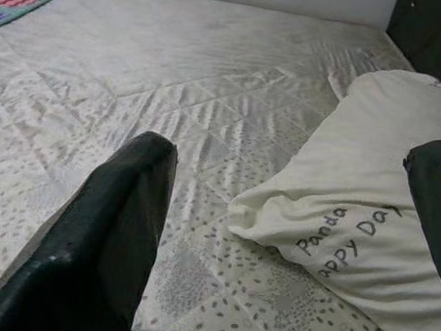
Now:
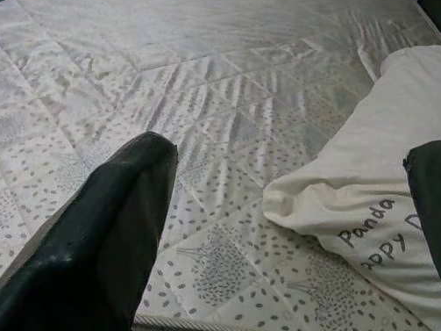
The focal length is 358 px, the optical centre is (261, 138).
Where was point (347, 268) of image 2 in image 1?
[308, 277]
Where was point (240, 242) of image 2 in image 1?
[204, 255]
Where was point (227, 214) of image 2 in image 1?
[193, 229]
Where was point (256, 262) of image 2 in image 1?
[219, 273]
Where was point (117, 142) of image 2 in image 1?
[90, 163]
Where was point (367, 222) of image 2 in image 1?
[322, 230]
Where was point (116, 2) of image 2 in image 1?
[96, 34]
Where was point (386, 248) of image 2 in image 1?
[340, 254]
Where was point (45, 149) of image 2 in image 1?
[16, 171]
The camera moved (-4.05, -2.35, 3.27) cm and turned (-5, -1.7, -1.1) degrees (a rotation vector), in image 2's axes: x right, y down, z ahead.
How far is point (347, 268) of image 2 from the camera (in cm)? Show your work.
Same point in image 1: (308, 277)
Lens distortion: small
Without the rotation = (308, 277) rotated by (5, 1.7, 1.1) degrees = (315, 244)
Parallax in x = 315 - 347 = -32 px
Pixels from centre = 315 - 261 = 54 px
Depth = (focal length × move right - pixels from centre × move ahead) / parallax = (358 × (-4.05) - 54 × 3.27) / (-32) = (-1449.9 - 176.58) / (-32) = -1626.48 / (-32) = 50.8 cm
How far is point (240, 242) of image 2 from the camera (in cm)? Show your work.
Same point in image 1: (204, 255)
Lens distortion: small
Without the rotation = (204, 255) rotated by (5, 1.7, 1.1) degrees = (214, 220)
Parallax in x = 214 - 240 = -26 px
Pixels from centre = 214 - 261 = -47 px
Depth = (focal length × move right - pixels from centre × move ahead) / parallax = (358 × (-4.05) - (-47) × 3.27) / (-26) = (-1449.9 - (-153.69)) / (-26) = -1296.21 / (-26) = 49.9 cm
